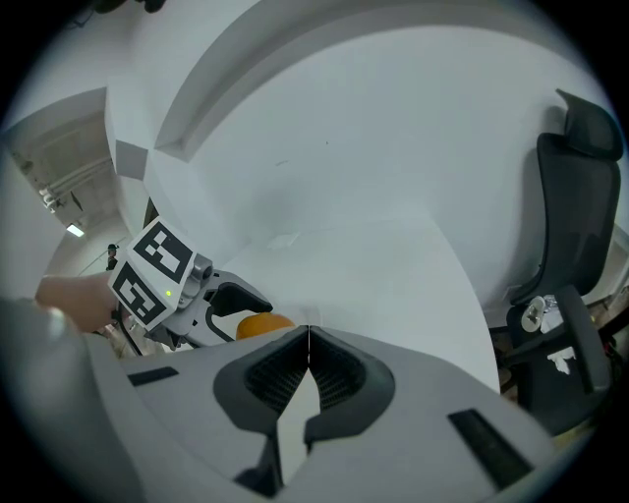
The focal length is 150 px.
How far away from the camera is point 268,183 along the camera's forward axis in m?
0.526

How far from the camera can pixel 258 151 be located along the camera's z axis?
1.517 ft

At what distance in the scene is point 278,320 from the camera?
0.659ft

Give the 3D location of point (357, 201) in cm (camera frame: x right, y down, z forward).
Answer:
(14.2, -16.3, 45.5)

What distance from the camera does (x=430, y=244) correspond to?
0.299 meters

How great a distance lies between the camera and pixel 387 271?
283 mm

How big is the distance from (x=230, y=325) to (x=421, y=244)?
0.488m

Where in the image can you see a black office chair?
(575, 195)

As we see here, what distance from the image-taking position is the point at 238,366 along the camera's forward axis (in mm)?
52

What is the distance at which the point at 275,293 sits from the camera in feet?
1.136

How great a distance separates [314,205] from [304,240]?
0.427 ft

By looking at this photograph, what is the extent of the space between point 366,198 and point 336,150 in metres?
0.172

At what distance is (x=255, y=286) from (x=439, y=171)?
61.4 centimetres

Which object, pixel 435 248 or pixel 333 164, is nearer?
pixel 435 248

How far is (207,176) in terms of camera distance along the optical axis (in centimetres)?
61.3

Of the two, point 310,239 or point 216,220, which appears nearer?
point 310,239

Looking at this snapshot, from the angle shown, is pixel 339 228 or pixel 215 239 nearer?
pixel 339 228

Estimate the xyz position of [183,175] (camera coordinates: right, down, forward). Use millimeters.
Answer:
(-704, -417, 597)
